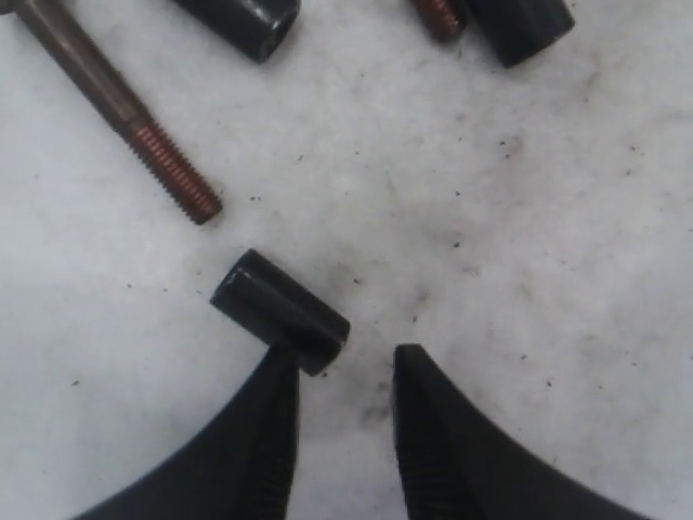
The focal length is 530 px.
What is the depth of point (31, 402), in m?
0.151
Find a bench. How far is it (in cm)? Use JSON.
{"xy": [521, 218], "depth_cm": 14.2}
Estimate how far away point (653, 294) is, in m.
0.148
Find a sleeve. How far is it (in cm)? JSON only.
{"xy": [279, 310], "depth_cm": 13.2}
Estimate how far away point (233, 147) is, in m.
0.135
